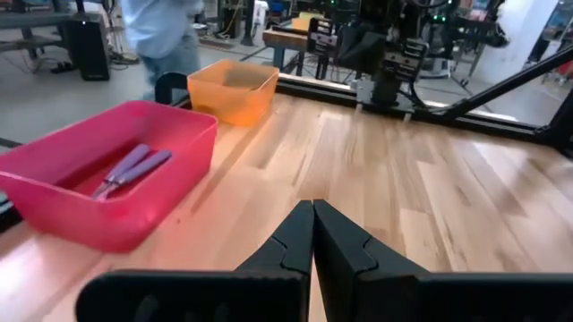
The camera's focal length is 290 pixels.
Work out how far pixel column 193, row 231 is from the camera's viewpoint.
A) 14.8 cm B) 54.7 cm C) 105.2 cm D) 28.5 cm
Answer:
D
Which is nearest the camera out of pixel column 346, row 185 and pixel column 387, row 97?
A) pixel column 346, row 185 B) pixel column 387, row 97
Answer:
A
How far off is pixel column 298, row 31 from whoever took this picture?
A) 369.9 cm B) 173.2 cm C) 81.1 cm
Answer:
B
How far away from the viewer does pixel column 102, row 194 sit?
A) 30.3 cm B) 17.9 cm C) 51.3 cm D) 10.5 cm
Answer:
A
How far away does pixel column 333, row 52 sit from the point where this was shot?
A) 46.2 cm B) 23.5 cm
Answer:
A
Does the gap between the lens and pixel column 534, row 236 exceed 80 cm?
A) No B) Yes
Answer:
A
